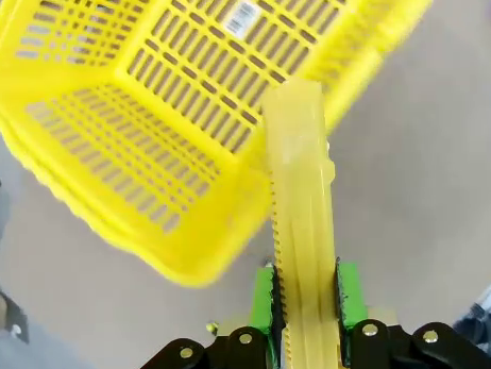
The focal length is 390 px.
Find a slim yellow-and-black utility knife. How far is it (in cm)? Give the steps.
Position in the image: (299, 182)
Endpoints: (274, 232), (333, 226)
Span in the image = sqrt((333 - 274)^2 + (232 - 226)^2) = 59 px
Physical span ≈ 2.1 cm
Depth = focal length * physical span / span in the image = 390 * 2.1 / 59 = 13.9 cm
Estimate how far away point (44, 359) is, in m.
1.732
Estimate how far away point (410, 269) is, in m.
0.445
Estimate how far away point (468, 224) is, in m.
0.426
